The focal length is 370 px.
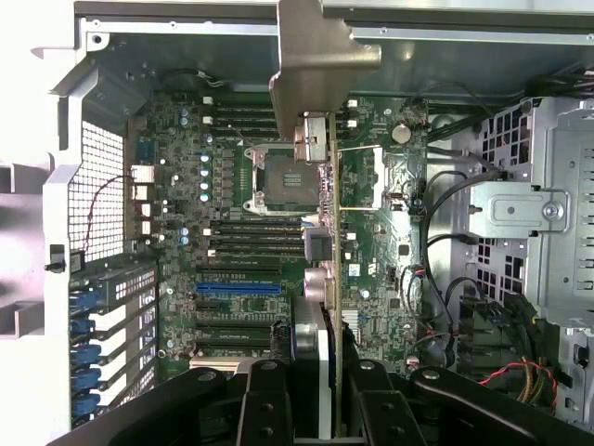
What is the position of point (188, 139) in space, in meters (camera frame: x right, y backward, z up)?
(-0.113, -0.385, 0.092)

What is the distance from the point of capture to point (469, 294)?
39.6 cm

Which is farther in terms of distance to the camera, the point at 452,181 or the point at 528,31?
the point at 452,181

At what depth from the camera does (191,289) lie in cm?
39.3

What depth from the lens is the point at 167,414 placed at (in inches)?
3.35

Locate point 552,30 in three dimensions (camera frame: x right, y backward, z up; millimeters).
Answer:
(171, -241, 132)

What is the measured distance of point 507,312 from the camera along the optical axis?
31.7 cm

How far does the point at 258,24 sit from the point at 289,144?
155mm

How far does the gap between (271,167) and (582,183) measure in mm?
282

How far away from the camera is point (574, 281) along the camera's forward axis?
1.032 ft

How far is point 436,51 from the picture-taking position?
262mm

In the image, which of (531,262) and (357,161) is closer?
(531,262)

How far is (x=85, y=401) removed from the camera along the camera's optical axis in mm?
274

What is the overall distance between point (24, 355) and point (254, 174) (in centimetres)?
33.7

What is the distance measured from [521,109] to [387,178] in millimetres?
135

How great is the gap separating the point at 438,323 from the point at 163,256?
304mm

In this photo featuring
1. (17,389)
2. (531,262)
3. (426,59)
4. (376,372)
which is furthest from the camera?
(17,389)

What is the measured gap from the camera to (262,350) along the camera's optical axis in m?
0.39

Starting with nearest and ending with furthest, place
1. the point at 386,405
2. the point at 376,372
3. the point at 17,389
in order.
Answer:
the point at 386,405, the point at 376,372, the point at 17,389

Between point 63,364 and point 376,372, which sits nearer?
point 376,372

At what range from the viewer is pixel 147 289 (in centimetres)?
36.3

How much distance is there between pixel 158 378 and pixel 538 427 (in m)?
0.40

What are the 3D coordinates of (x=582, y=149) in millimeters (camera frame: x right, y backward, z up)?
(244, -307, 66)
